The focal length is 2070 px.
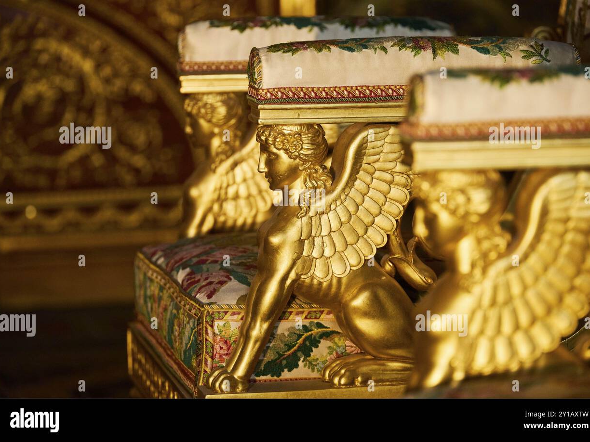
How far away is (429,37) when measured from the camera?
13.8 ft

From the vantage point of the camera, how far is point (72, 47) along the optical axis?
31.1 feet

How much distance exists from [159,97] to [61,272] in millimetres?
968

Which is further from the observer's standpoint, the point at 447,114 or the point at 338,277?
the point at 338,277

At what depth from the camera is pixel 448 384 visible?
124 inches

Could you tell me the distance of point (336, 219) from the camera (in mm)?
4211

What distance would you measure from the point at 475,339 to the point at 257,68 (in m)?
1.00

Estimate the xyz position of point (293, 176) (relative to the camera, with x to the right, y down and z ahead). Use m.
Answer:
(0.00, -0.09, 4.17)

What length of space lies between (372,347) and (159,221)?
568 centimetres

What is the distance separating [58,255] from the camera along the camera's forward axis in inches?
377

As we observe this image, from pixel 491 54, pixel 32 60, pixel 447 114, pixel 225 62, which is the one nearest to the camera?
pixel 447 114

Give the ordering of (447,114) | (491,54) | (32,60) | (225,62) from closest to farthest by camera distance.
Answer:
(447,114) < (491,54) < (225,62) < (32,60)

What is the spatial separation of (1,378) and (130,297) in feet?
8.57

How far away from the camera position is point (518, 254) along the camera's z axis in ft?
10.4

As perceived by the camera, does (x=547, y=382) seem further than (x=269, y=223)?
No

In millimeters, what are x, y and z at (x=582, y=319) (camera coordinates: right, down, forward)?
(567, 195, 4081)

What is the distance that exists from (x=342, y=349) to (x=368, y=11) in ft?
11.5

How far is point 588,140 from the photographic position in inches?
121

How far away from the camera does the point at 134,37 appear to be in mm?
9681

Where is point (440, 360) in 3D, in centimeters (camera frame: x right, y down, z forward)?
(22, 21, 313)

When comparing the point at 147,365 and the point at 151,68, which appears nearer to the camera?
the point at 147,365

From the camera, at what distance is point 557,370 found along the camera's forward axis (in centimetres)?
322

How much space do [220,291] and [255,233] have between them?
139 centimetres
